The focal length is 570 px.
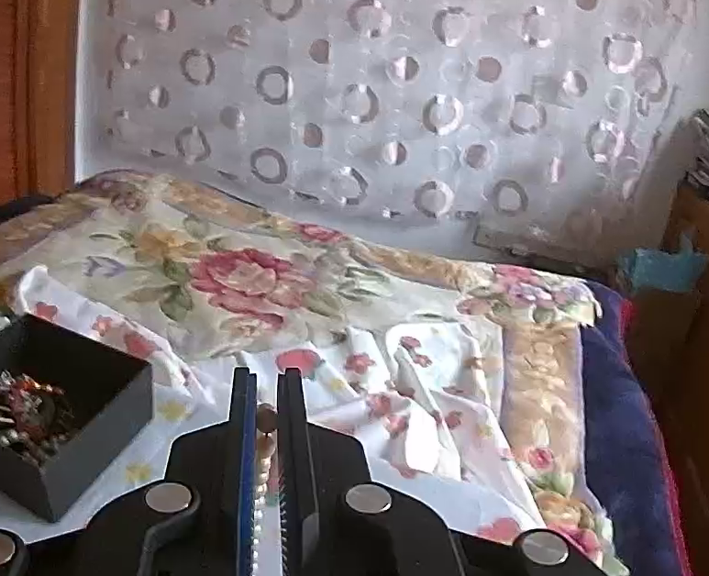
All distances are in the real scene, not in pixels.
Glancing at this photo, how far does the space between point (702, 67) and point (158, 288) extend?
1976 millimetres

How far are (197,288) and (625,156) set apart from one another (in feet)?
5.265

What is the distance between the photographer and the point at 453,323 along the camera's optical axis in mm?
1172

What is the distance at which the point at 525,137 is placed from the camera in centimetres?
194.8

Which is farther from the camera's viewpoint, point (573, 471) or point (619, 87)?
point (619, 87)

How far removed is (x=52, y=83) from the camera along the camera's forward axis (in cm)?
194.5

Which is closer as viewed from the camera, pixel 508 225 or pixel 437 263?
pixel 437 263

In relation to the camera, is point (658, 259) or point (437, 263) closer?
point (437, 263)

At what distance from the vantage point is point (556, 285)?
1.342m

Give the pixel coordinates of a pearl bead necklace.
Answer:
(256, 547)

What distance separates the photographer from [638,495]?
776 millimetres

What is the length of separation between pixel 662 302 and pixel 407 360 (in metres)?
1.064

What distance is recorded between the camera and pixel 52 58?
6.226 ft

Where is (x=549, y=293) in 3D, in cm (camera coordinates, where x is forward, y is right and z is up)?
(129.8, 46.9, -1.7)

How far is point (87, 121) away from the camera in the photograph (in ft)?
7.257

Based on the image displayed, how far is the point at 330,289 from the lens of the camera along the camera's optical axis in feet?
4.011

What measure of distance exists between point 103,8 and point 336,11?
0.997 metres

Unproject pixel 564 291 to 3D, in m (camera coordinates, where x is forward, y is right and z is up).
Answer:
(1.308, 0.512, -0.014)
